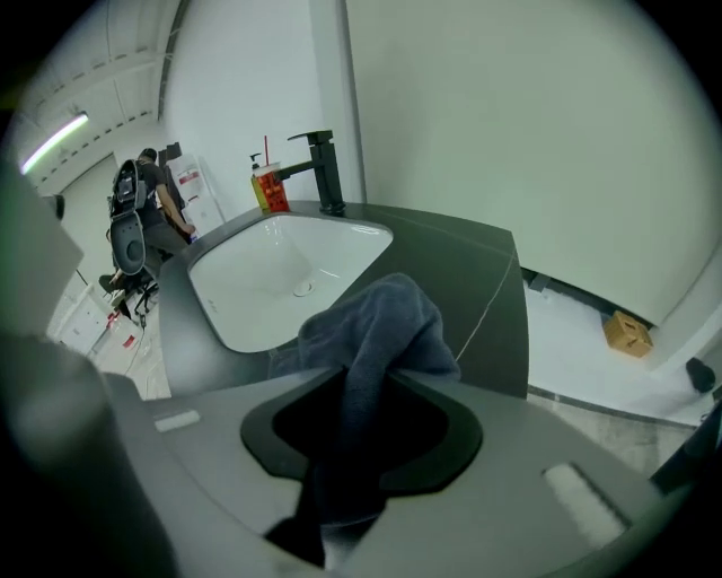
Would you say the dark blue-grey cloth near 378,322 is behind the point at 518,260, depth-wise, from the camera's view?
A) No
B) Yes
A
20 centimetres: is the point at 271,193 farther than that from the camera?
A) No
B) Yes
B
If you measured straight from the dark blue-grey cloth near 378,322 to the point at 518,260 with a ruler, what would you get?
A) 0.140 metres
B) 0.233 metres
B
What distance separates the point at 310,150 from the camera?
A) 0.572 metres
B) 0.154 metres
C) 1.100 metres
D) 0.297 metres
D
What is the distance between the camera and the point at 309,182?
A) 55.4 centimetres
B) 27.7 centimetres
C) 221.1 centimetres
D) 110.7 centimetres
A
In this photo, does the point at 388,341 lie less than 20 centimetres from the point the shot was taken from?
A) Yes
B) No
A
